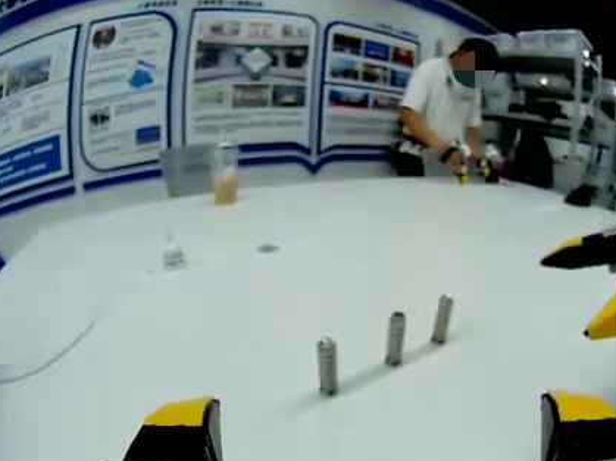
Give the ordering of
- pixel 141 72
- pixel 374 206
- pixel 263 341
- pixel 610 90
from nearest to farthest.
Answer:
1. pixel 263 341
2. pixel 374 206
3. pixel 141 72
4. pixel 610 90

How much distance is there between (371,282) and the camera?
0.436 meters

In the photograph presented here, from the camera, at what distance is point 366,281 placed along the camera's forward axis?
44.0cm

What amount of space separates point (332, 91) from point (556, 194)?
1768 mm

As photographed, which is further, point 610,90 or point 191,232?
point 610,90

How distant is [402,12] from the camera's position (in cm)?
223.8

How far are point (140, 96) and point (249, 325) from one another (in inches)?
80.35

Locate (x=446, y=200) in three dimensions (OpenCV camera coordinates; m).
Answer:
(0.451, -0.105, 0.954)

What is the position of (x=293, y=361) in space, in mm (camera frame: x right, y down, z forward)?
(-18, 127, 285)

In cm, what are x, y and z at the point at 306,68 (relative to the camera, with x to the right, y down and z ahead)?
(-6.4, -122.6, 214.6)

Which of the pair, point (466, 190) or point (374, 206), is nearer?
point (374, 206)

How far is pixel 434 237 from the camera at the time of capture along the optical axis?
24.08 inches

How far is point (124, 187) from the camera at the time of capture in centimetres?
190.6

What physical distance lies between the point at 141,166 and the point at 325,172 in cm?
143.6

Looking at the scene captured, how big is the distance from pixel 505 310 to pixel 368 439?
0.883 ft

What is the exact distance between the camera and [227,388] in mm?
252

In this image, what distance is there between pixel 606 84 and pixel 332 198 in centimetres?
346.7

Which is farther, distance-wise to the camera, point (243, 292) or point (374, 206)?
point (374, 206)

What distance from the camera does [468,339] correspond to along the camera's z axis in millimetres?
296

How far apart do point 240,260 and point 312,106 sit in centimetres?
202.7

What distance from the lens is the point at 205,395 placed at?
24.2 cm

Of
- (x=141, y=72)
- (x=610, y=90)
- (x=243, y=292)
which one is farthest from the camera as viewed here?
(x=610, y=90)

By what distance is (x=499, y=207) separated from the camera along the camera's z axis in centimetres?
89.7
